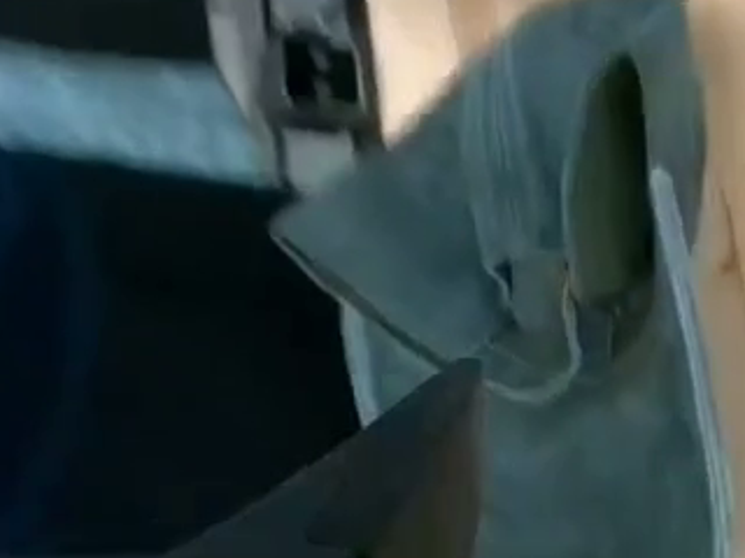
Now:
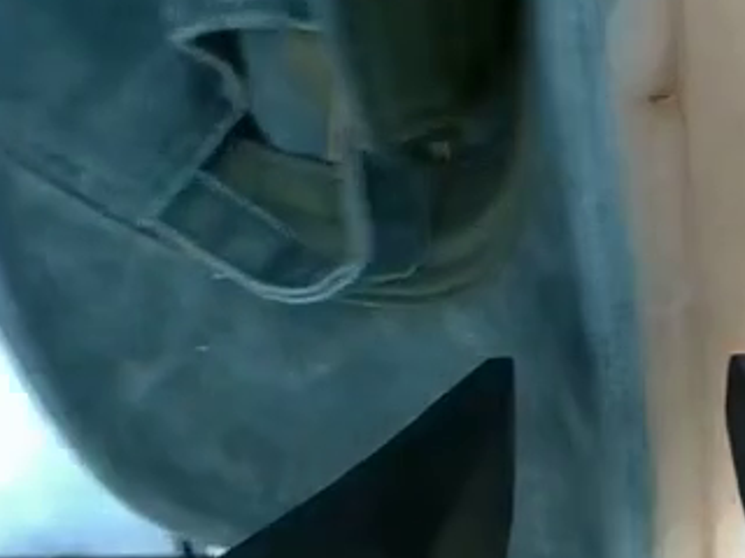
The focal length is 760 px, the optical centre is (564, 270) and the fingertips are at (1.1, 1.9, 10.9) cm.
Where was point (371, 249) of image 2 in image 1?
[579, 362]
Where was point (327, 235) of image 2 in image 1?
[553, 364]
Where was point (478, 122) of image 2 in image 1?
[637, 293]
